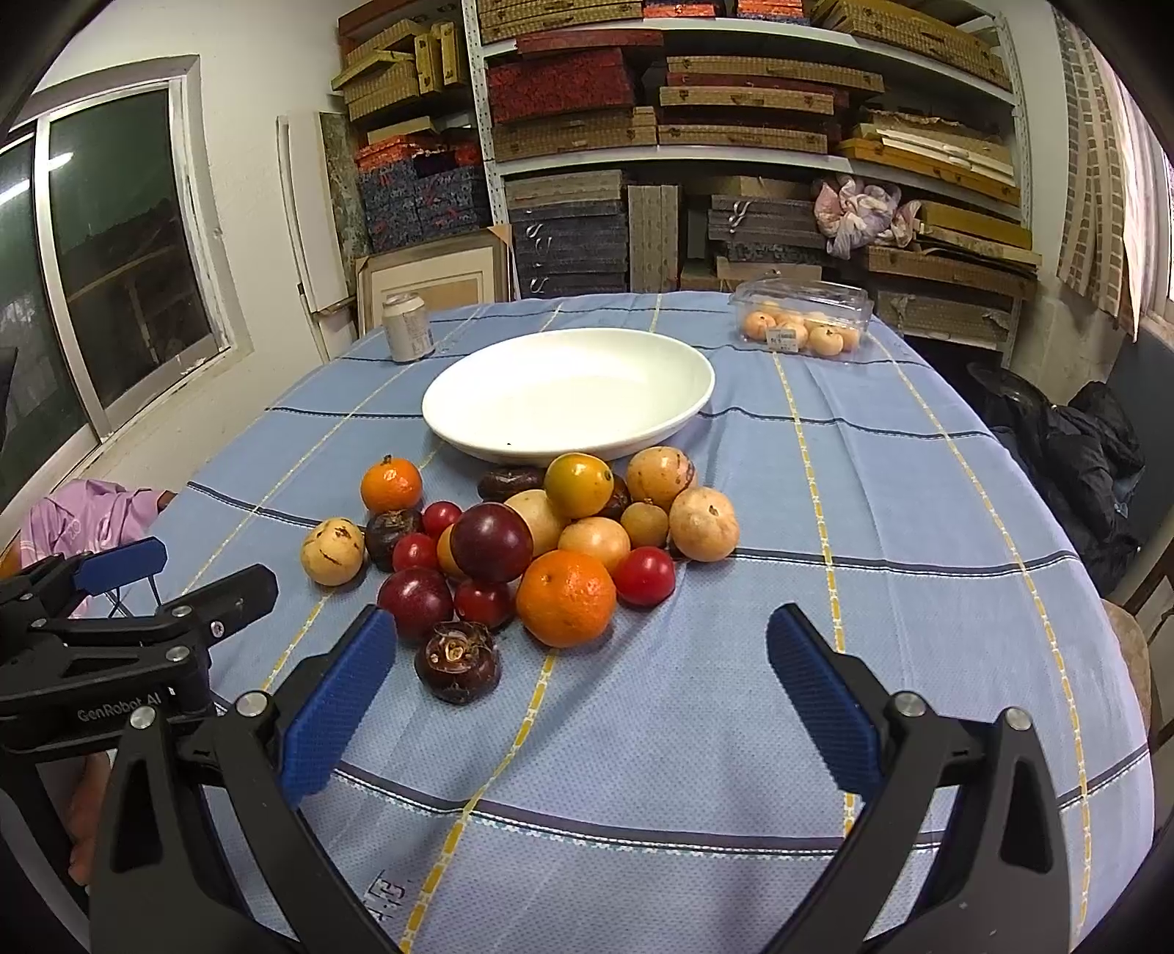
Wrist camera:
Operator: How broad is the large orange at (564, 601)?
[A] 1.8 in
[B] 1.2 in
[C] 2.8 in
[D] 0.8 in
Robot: [A] 1.8 in
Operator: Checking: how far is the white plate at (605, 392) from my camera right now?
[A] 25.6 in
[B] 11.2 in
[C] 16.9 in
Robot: [C] 16.9 in
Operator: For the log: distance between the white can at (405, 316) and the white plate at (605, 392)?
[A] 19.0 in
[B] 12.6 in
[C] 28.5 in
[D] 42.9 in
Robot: [B] 12.6 in
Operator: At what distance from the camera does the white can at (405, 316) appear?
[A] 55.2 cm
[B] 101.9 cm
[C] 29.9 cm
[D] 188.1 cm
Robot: [A] 55.2 cm
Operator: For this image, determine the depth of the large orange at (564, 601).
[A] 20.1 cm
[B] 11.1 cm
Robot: [A] 20.1 cm
